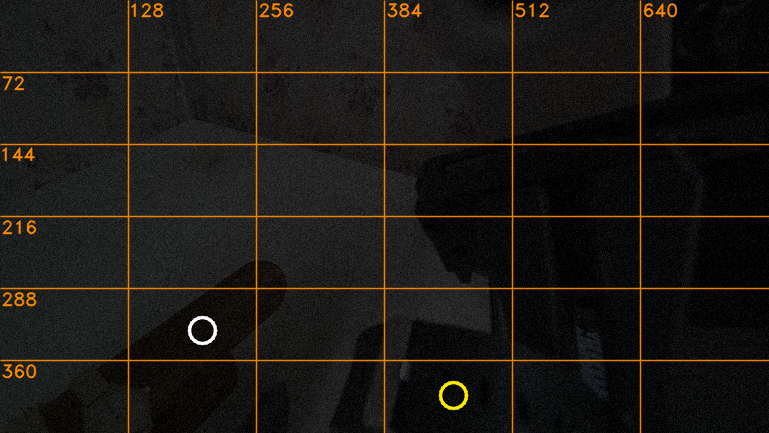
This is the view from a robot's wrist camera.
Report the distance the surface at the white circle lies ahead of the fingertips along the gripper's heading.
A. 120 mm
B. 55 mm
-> A
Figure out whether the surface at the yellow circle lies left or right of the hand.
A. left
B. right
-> B
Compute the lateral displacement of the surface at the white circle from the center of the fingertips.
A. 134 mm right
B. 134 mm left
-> B
